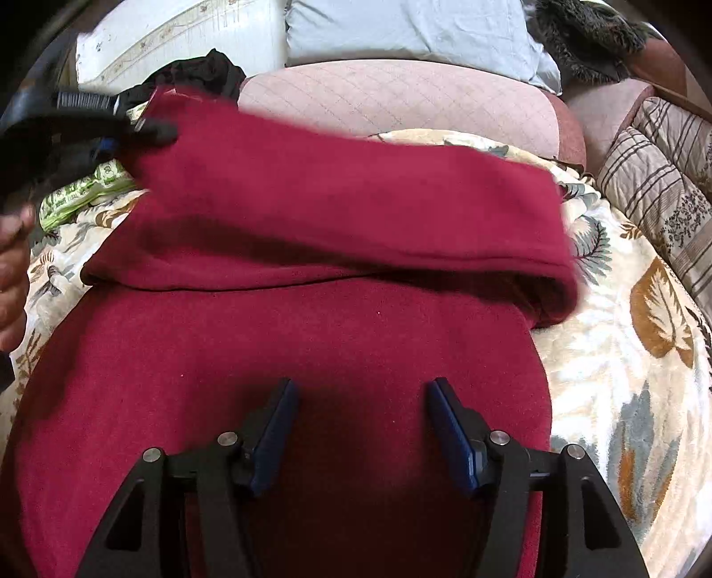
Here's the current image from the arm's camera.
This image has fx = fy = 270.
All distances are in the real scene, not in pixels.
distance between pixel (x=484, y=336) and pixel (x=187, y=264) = 7.1in
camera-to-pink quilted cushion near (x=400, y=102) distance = 14.1in
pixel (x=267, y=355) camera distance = 4.8in
